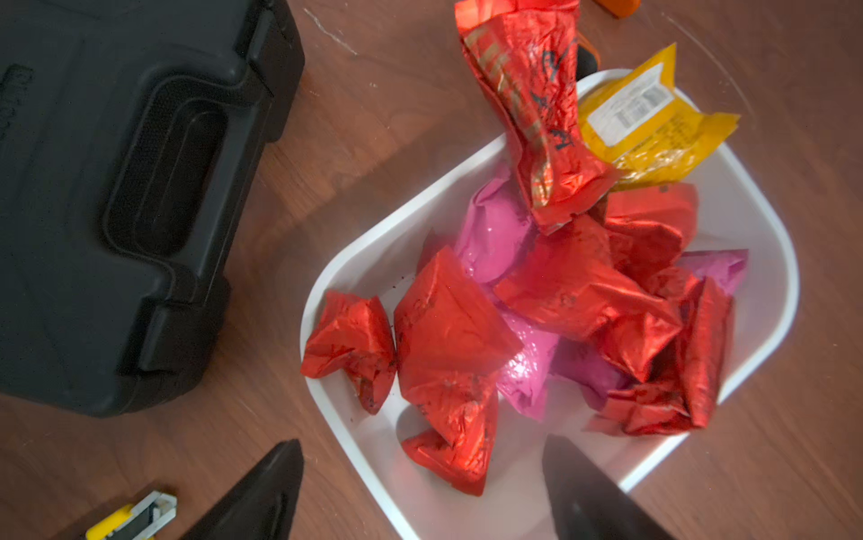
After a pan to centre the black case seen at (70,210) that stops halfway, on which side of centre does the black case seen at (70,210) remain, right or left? left
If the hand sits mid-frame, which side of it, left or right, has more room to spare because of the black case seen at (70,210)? right
